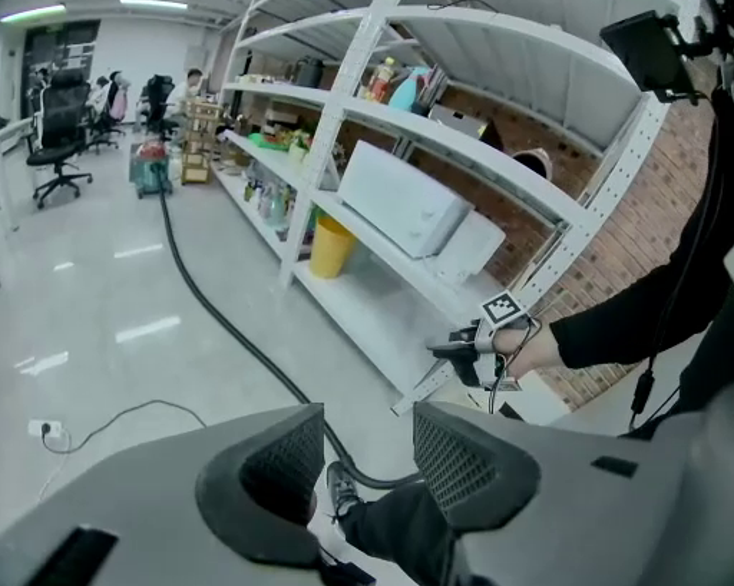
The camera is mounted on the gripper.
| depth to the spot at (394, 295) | 53 inches |
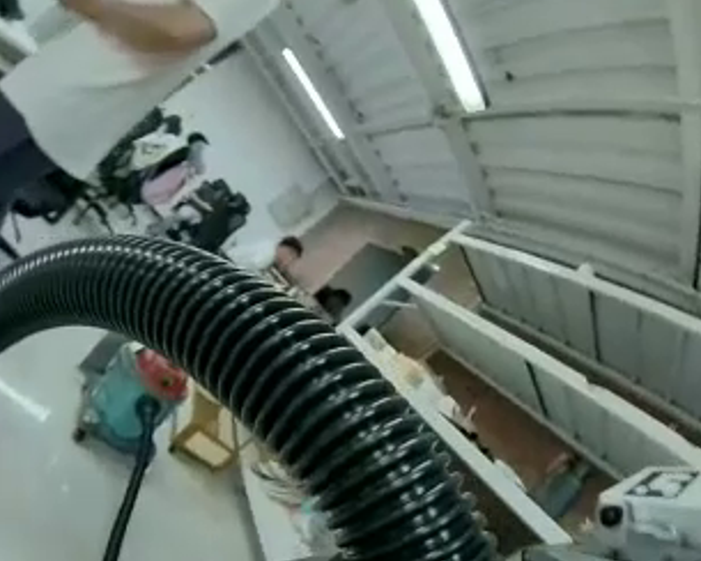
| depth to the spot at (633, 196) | 74 inches |
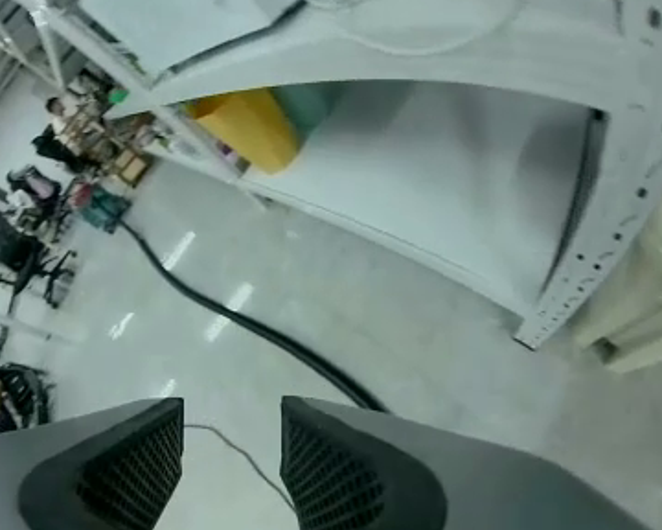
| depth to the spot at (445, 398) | 24 inches |
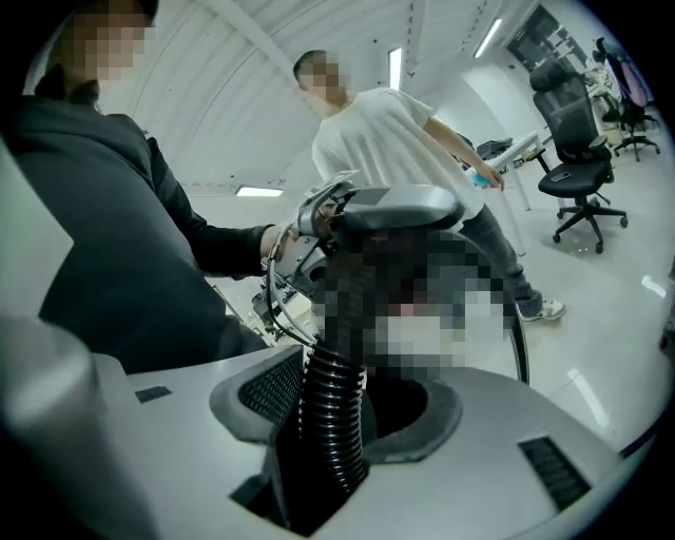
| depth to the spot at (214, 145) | 58 inches |
